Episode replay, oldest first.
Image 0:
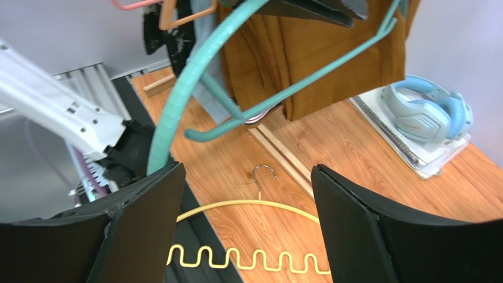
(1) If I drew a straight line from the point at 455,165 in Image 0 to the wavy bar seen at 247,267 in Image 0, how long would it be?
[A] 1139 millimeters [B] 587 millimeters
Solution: B
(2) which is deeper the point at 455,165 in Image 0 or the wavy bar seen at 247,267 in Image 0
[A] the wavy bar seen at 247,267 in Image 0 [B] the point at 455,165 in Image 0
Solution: B
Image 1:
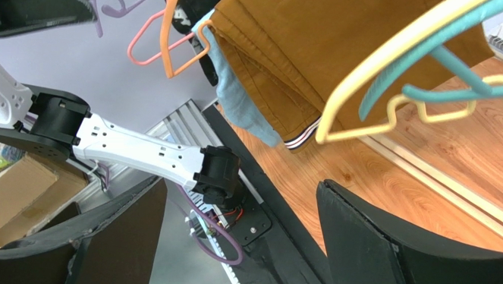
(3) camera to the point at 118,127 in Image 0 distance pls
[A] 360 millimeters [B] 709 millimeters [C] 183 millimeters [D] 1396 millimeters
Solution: A
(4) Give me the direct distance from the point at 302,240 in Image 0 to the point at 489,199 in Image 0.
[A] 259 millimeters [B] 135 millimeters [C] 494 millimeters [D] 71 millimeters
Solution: C
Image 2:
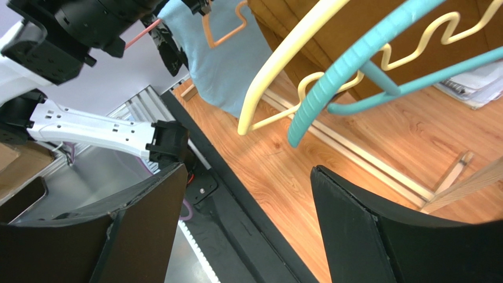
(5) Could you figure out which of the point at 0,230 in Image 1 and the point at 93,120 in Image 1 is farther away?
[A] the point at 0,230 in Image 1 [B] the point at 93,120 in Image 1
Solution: A
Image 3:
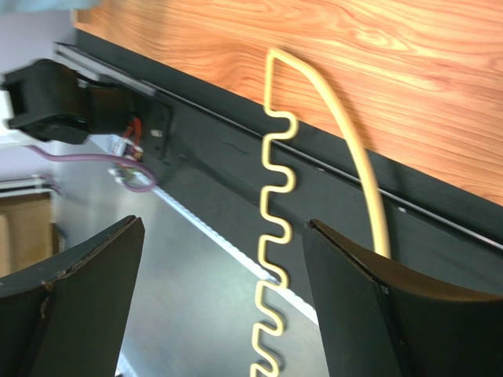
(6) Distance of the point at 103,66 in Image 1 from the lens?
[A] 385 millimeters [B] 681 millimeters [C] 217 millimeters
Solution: B
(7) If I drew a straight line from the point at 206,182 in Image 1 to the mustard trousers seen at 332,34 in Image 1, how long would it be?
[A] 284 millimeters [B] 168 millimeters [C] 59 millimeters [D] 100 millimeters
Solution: A
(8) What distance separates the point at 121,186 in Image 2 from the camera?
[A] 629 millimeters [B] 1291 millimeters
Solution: A
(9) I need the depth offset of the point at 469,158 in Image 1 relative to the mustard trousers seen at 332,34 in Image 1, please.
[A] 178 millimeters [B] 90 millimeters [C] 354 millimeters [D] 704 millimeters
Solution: A
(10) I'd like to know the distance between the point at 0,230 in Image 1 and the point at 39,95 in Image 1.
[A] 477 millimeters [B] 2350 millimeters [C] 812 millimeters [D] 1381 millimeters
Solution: A
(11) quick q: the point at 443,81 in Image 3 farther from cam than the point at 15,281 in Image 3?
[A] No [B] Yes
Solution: B
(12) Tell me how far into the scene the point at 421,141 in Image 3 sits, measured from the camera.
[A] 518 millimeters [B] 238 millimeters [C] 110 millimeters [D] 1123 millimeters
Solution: B
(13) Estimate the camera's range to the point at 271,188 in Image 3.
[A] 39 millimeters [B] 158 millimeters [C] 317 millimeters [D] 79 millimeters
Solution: C
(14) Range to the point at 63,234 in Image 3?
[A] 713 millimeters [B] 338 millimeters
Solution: A
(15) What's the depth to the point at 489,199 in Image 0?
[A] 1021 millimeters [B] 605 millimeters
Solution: B
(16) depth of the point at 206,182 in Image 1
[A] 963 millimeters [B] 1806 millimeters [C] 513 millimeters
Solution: C
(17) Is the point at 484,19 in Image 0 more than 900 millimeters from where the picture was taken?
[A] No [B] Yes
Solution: A
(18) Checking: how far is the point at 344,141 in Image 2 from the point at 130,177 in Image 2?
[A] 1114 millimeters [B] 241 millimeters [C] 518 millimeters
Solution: C
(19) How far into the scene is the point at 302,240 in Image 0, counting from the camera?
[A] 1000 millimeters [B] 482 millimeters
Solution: B
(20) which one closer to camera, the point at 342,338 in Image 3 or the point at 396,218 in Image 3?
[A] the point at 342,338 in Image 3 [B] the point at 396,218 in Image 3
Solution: A
